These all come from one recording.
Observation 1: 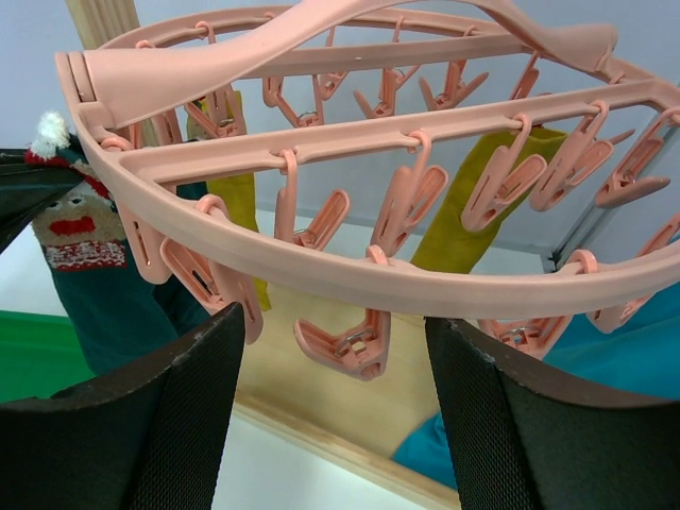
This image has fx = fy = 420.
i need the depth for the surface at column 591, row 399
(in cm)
The surface at column 591, row 399 appears at a camera distance of 6.6 centimetres.
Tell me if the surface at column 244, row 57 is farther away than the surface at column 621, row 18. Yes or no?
no
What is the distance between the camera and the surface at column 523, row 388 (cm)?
The distance between the camera and the surface at column 523, row 388 comes out to 7.4 centimetres.
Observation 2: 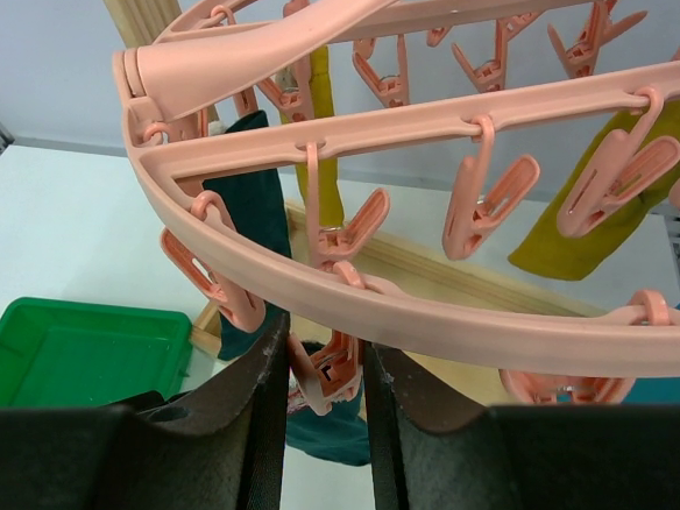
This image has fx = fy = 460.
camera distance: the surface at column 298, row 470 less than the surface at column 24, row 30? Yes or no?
yes
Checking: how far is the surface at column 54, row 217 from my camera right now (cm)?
From the lens, the surface at column 54, row 217 is about 72.3 centimetres away.
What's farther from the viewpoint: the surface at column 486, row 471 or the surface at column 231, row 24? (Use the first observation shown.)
In terms of distance to the camera, between the surface at column 486, row 471 and the surface at column 231, row 24 the larger belongs to the surface at column 231, row 24.
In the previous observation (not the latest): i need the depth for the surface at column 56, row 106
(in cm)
In camera coordinates, the surface at column 56, row 106 has a depth of 67.2 centimetres.
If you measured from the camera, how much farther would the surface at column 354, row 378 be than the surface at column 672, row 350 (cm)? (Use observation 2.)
The camera's distance to the surface at column 354, row 378 is greater than its distance to the surface at column 672, row 350 by 4.2 centimetres.
